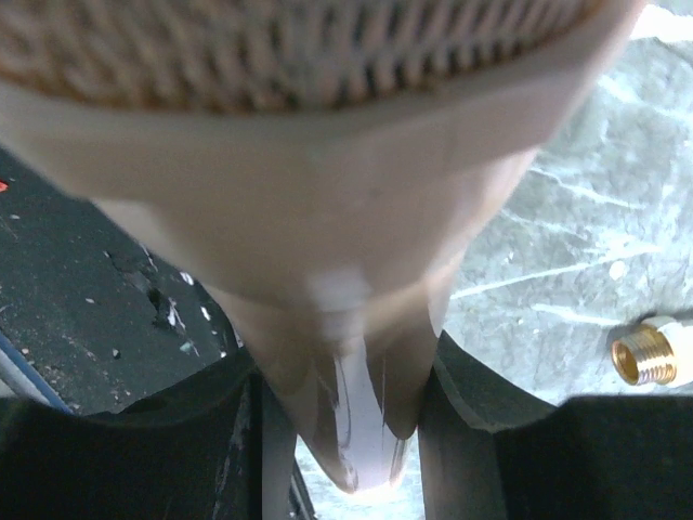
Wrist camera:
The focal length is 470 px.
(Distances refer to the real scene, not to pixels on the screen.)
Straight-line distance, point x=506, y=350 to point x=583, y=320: 3 centimeters.
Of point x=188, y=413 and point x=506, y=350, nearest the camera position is point x=188, y=413.
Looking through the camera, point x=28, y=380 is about 16 centimeters away.
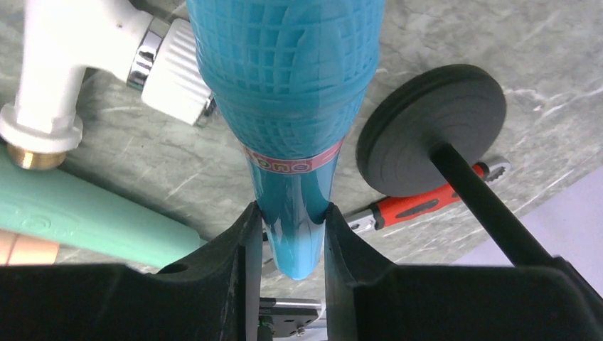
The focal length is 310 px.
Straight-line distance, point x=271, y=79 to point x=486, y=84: 18 centimeters.
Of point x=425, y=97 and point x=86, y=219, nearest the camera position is point x=86, y=219.
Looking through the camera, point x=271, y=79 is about 6 centimeters away.
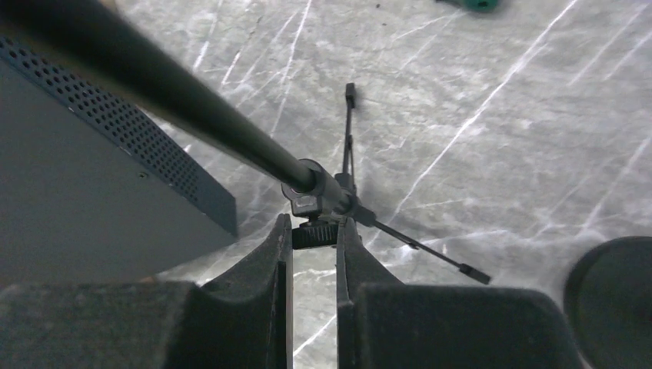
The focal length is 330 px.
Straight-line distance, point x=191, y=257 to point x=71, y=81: 16 centimeters.
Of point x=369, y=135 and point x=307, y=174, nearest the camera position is point x=307, y=174.
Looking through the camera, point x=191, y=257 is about 28 centimeters away.
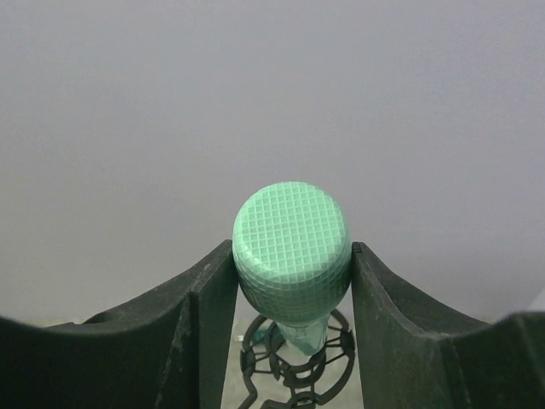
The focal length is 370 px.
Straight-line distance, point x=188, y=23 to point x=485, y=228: 44 centimeters.
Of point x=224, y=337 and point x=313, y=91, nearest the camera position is point x=224, y=337.
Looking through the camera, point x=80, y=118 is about 40 centimeters away.
